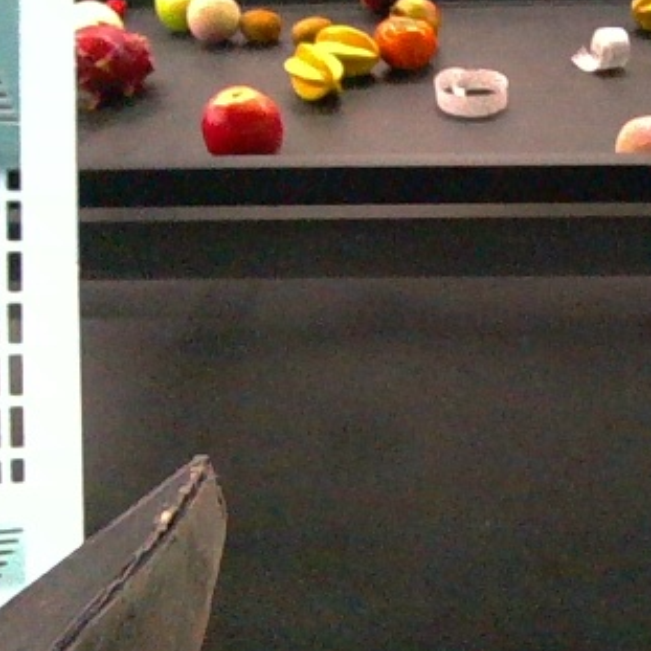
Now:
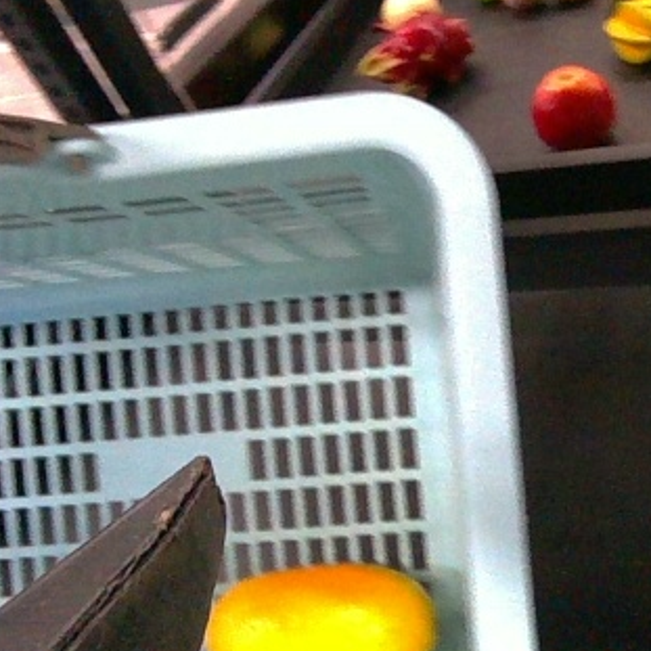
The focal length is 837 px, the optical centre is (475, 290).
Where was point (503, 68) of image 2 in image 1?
[183, 90]
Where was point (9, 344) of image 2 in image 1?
out of view
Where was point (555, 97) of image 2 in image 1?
[225, 112]
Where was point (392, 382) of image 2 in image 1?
out of view
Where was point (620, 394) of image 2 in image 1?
[253, 366]
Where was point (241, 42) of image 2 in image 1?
out of view
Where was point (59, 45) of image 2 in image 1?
out of view
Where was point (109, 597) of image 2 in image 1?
on the gripper
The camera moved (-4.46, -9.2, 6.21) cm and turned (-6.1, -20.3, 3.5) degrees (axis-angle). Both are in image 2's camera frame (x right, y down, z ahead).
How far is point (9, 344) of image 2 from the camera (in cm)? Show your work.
Same point in image 1: out of view, so can't triangulate
Estimated depth ≈ 45.7 cm
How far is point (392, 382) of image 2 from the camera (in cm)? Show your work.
Same point in image 1: out of view, so can't triangulate
Estimated depth ≈ 44.2 cm
